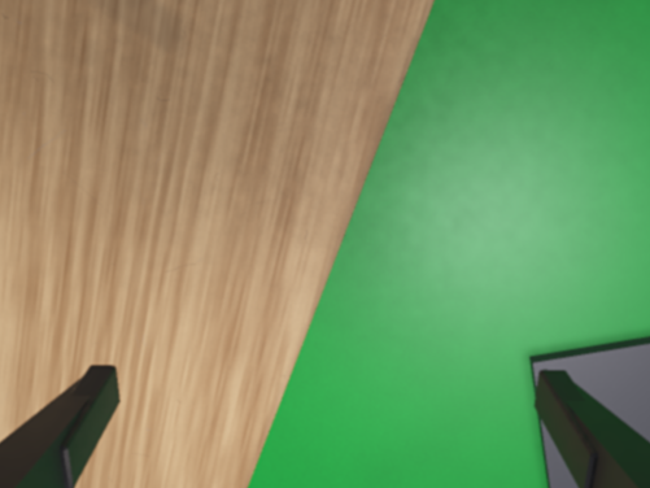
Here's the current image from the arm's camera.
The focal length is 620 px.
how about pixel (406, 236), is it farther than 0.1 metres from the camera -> yes
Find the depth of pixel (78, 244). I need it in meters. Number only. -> 0.215
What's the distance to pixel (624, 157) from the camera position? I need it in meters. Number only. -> 0.195
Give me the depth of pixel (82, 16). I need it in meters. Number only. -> 0.191
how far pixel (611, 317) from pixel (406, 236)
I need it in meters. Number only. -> 0.075
